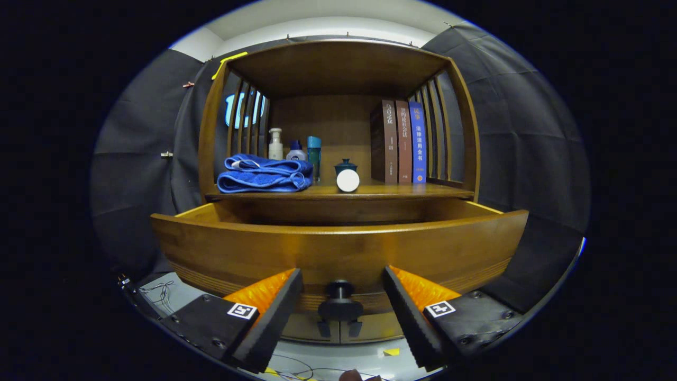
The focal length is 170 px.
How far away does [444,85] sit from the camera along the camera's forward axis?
75.3cm

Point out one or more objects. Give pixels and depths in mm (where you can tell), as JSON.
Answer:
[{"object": "countertop", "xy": [412, 190]}, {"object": "folded towel", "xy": [263, 173], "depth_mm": 286}, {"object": "round lid", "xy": [347, 180], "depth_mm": 285}, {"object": "drawer knob", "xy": [339, 290]}]

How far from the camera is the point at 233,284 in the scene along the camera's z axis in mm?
144

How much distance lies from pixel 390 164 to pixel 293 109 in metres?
0.42

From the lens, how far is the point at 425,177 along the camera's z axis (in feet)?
1.43

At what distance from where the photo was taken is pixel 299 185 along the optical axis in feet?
0.95

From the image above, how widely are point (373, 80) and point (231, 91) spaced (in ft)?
3.16

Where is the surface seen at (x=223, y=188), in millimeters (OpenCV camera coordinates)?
(-221, -20, 269)

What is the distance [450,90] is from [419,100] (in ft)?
2.19

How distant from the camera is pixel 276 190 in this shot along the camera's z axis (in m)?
0.28

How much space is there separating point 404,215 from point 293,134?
474 mm

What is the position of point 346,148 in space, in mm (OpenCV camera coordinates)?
(15, -192, 576)

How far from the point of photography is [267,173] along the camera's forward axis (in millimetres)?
287

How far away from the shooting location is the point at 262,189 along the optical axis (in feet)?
0.91

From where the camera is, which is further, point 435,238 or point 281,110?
point 281,110

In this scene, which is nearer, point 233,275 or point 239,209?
point 233,275

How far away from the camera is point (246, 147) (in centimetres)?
42.0

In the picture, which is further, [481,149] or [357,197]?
[481,149]
